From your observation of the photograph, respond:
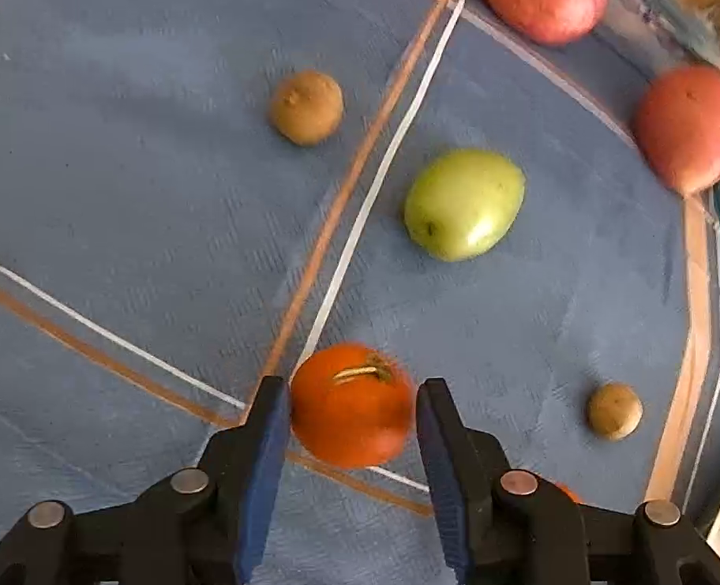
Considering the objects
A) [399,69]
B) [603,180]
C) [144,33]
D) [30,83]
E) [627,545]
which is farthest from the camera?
[603,180]

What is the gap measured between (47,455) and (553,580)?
13.8 cm

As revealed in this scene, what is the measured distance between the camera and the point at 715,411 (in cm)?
23.0

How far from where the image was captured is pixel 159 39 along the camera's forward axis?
160 millimetres

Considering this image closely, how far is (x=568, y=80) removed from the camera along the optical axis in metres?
0.245

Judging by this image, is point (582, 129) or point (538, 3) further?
point (582, 129)

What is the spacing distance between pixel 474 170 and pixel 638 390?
143 millimetres

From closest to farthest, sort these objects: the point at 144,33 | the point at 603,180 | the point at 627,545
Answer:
the point at 627,545
the point at 144,33
the point at 603,180

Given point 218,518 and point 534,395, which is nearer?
point 218,518

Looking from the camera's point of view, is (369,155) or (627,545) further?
(369,155)

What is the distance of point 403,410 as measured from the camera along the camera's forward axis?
0.391 ft

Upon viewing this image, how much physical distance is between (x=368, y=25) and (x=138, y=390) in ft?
0.586

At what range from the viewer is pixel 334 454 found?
12.0 centimetres

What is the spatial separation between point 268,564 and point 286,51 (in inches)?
7.52

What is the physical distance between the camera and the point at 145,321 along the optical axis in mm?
140

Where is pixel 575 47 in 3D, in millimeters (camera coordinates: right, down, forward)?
(140, -155, 261)

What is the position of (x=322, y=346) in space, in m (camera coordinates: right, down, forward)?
(-0.012, 0.018, 0.160)

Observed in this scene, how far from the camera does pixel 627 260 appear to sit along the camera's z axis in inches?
8.74

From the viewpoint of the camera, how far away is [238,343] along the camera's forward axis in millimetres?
150

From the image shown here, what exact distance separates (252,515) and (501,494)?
0.041 m

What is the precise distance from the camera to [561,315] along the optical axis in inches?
7.86

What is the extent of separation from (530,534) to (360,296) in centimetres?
11.4

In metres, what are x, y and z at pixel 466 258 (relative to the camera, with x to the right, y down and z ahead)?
(0.042, -0.013, 0.188)
